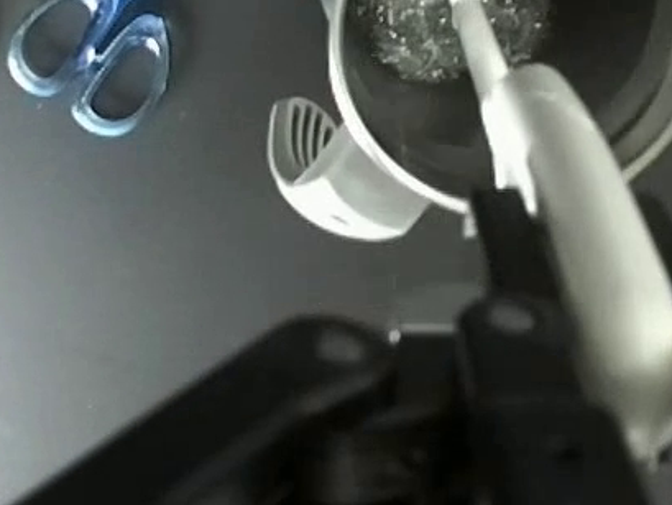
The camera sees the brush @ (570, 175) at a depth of 15.5 cm.
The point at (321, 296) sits 54.8 cm from the camera.
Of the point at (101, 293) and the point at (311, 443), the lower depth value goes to the point at (311, 443).
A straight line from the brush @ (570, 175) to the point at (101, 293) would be 41.3 cm long.
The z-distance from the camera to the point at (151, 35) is 48.5 cm.
